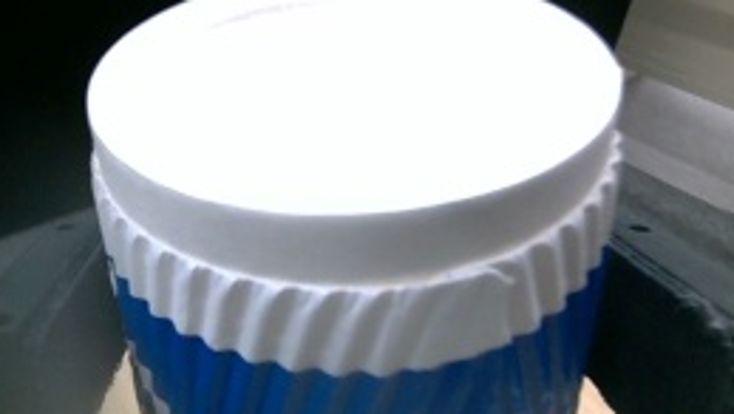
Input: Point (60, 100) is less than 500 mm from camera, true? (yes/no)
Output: No.
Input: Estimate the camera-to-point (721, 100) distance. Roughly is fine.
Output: 1568 mm.
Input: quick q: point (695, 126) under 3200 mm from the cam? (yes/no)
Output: Yes.
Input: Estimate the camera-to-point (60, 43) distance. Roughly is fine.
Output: 1063 mm.
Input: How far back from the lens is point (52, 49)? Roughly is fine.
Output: 1064 mm.
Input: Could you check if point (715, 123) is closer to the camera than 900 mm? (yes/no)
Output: No.
